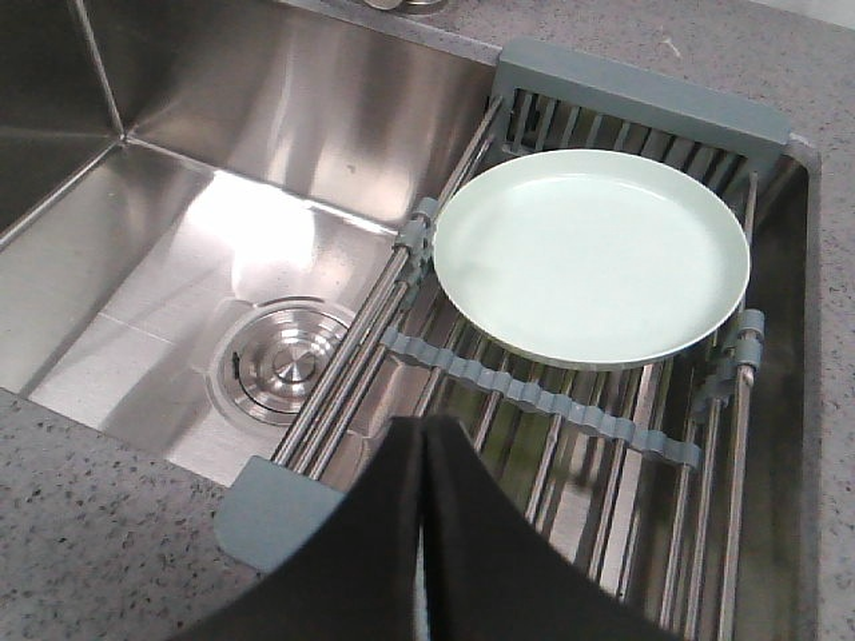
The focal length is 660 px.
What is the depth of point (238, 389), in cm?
50.7
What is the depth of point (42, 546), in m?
0.224
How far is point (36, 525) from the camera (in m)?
0.228
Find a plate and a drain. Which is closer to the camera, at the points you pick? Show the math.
Plate: at (591, 255), depth: about 41.1 cm
Drain: at (282, 365), depth: about 52.3 cm
Comparison: 41.1 < 52.3
Answer: plate
